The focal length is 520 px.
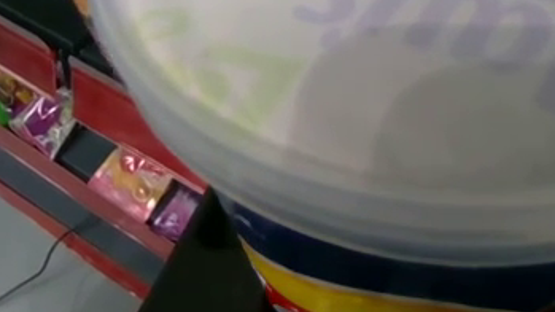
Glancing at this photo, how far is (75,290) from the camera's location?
123.4 centimetres

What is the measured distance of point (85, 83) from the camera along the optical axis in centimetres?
35.2

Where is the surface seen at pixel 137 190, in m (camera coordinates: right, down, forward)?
(-0.192, 0.047, 0.770)

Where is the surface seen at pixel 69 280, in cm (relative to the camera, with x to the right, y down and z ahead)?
(-45.0, 27.1, 124.2)

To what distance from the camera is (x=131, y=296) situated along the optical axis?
3.969ft

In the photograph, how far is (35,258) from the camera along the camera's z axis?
4.167 feet

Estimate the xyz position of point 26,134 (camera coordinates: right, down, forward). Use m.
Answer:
(-0.372, -0.034, 0.836)

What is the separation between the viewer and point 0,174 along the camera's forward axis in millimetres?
1286

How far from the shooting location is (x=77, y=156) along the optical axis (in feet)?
2.69

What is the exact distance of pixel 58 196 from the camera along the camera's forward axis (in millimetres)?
1239

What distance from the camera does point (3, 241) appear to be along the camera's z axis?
1.29 m

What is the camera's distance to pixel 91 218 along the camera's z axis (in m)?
1.21
